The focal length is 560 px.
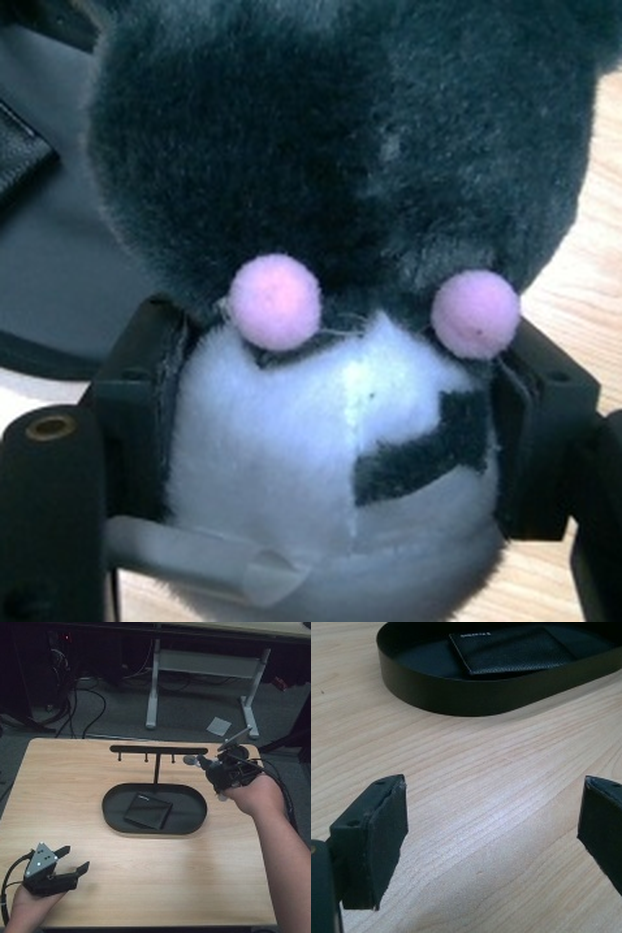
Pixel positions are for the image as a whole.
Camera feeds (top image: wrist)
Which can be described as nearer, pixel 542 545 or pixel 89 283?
pixel 89 283

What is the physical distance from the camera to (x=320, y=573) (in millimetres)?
74

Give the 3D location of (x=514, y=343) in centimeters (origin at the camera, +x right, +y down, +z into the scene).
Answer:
(3.1, 0.5, 8.9)

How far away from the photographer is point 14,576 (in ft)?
0.158

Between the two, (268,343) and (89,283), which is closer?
(268,343)

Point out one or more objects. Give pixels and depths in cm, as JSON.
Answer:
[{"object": "grey-and-white plush toy", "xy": [335, 167], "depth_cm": 7.0}]

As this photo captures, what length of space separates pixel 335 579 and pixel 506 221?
0.052m

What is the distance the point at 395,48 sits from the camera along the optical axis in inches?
2.60

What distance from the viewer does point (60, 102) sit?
24.4cm

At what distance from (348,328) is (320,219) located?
0.015m

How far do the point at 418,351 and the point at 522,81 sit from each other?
37 mm

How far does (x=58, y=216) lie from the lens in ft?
0.797

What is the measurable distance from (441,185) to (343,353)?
0.025 metres

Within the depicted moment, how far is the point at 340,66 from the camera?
6.6cm

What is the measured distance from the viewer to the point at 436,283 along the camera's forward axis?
78 millimetres

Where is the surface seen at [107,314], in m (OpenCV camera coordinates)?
(-0.091, 0.002, 0.245)

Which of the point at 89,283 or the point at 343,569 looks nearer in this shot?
the point at 343,569

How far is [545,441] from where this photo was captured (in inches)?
3.16
